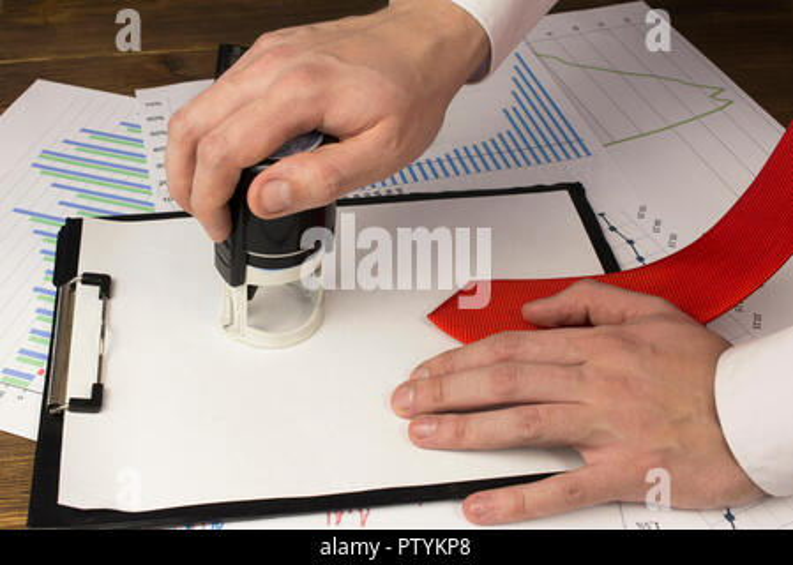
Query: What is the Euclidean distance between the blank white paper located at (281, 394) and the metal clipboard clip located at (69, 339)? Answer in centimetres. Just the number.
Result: 12.2
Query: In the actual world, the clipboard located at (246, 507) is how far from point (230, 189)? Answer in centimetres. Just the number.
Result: 15.8
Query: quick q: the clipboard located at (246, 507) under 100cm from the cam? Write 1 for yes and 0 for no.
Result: 1
